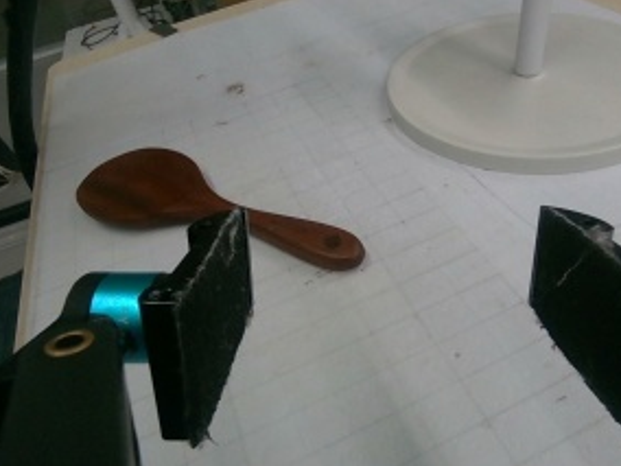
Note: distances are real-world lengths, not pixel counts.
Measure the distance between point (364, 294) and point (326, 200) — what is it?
3.11 inches

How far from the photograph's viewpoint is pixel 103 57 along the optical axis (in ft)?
1.80

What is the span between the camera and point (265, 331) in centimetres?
24.1

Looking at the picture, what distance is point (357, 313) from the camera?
0.776 feet

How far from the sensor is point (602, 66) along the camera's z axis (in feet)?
1.06

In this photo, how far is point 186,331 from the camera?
7.3cm

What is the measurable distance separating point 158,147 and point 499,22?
306 mm

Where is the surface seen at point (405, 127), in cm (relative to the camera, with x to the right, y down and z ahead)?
(6.7, -7.4, 32.9)

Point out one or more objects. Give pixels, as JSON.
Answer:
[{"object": "wooden spoon", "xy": [208, 202]}]

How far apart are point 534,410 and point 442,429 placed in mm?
38

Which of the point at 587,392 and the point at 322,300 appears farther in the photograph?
the point at 322,300

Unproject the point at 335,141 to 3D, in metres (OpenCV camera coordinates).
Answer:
(0.019, -0.067, 0.343)

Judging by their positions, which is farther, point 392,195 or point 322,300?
point 392,195

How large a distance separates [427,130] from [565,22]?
0.18 metres

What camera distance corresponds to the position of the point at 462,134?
30.2 centimetres

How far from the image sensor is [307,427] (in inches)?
7.98

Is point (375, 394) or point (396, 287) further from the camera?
point (396, 287)

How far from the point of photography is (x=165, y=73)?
485 mm
